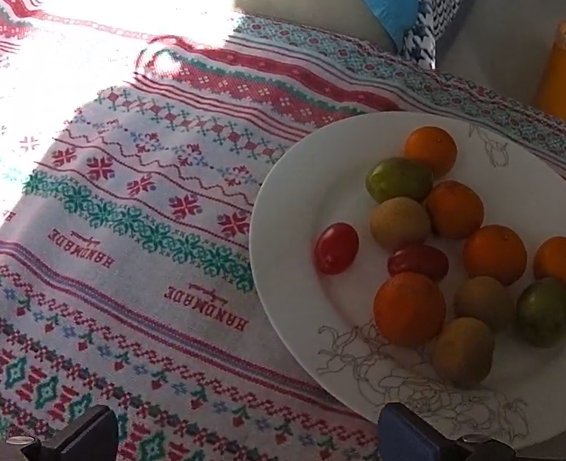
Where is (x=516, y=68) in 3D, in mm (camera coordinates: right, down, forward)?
(509, -362, 1027)

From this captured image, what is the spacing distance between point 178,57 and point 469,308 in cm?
25.0

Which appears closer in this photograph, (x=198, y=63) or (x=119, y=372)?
(x=119, y=372)

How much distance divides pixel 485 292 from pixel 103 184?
0.661 feet

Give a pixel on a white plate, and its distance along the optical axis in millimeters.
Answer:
(297, 196), 266 millimeters

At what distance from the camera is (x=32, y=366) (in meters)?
0.205

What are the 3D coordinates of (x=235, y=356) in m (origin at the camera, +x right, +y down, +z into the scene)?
(-0.020, 0.054, 0.220)

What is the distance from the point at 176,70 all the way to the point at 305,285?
0.613ft

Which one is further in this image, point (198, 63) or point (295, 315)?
point (198, 63)

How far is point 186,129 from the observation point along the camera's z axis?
0.304m

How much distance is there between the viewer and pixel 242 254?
0.254 m

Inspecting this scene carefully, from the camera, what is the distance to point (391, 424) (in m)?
0.128

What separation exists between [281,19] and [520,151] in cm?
20.2

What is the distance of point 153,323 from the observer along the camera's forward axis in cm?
22.7

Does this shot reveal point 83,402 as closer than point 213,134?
Yes

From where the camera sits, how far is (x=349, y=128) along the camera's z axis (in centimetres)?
29.9

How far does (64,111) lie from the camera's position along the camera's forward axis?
0.307 m

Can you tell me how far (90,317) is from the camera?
22.2cm

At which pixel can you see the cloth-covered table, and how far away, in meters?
(3, 238), 0.243 meters
